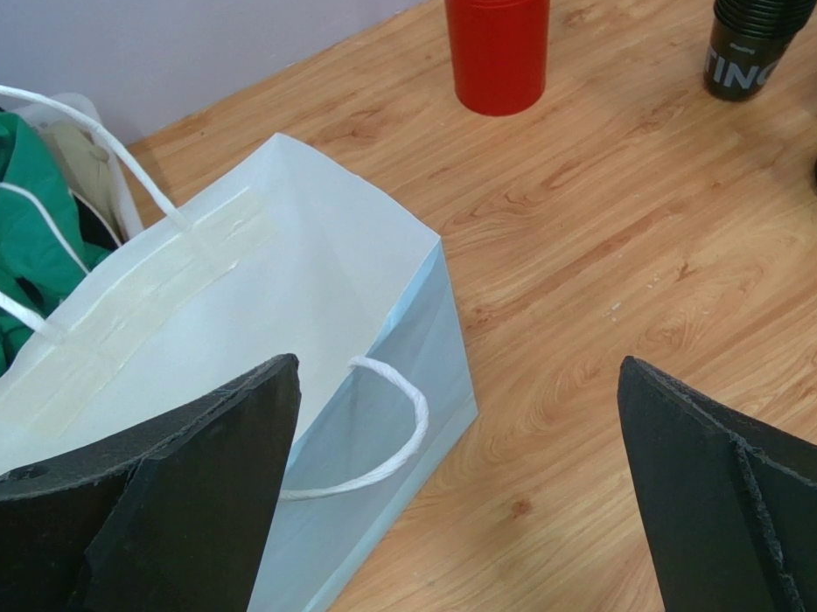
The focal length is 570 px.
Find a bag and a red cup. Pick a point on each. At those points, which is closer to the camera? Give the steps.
Bag: at (290, 265), depth ≈ 34.7 cm
Red cup: at (497, 14), depth ≈ 52.9 cm
Comparison: 34.7 < 52.9
Closer: bag
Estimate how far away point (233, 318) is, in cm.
34.0
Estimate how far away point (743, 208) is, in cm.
55.8
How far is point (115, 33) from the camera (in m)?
0.574
